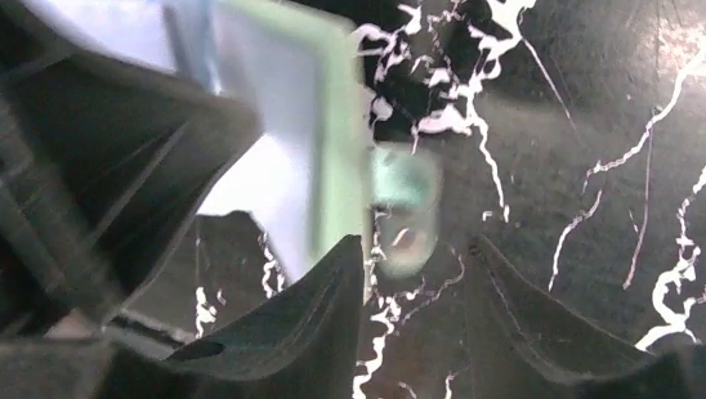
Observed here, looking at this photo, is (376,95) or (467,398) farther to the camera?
(467,398)

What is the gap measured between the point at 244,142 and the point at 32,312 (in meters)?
0.08

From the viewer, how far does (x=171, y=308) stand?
32.7 centimetres

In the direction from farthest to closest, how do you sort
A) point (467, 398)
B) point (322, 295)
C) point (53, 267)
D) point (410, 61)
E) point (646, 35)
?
point (467, 398), point (410, 61), point (646, 35), point (53, 267), point (322, 295)

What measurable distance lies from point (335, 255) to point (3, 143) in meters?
0.07

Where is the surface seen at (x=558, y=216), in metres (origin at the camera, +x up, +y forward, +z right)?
(-0.007, 0.204, 0.078)

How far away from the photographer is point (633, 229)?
195 mm

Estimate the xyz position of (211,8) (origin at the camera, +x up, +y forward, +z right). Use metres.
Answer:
(0.066, 0.194, -0.048)

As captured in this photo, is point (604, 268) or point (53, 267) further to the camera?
point (604, 268)

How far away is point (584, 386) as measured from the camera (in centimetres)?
4.2

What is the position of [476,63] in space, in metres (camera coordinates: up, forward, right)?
(0.045, 0.179, 0.041)

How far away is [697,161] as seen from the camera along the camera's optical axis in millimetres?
172

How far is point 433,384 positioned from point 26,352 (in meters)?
0.28

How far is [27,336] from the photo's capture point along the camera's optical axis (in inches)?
4.98

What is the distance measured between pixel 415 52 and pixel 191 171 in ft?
0.27

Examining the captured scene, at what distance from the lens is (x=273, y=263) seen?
27.3 cm

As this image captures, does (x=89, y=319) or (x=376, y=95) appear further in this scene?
(x=376, y=95)

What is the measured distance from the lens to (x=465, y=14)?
0.560ft

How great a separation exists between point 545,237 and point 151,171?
0.465 ft

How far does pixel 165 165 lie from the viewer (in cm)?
15.7

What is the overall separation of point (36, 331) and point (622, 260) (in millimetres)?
187

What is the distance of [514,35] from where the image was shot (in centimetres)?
16.9

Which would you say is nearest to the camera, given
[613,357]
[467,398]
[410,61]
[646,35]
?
[613,357]
